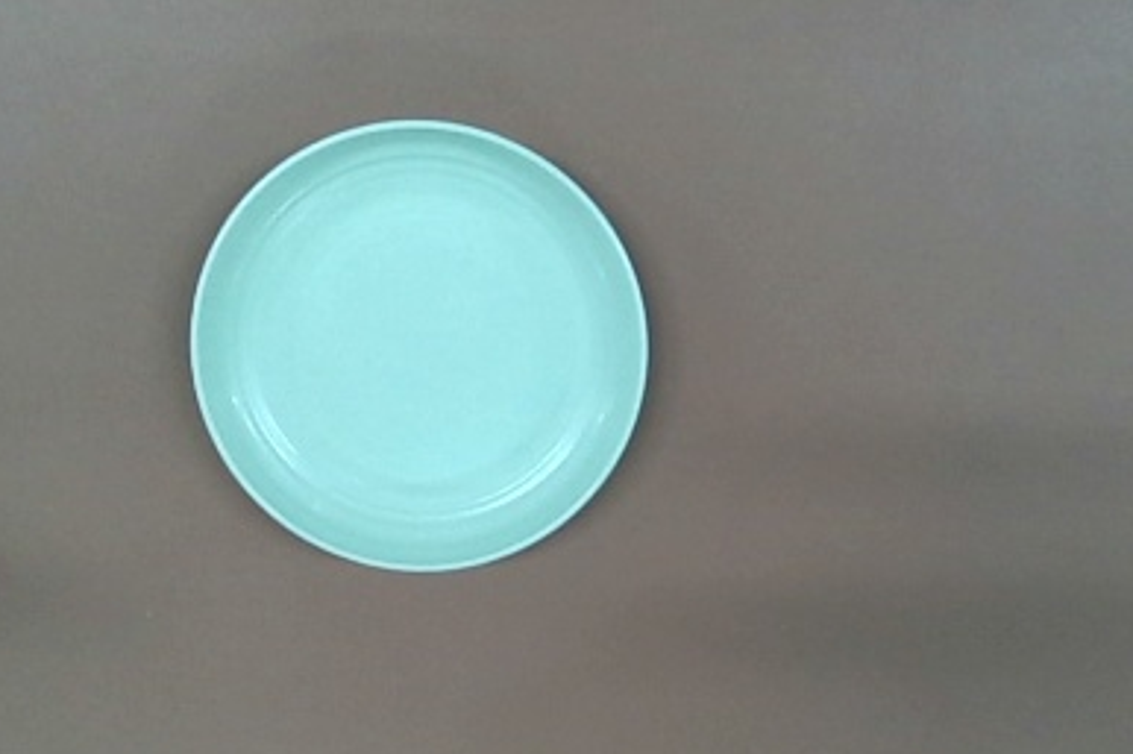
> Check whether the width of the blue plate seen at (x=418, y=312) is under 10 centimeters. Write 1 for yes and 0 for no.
0
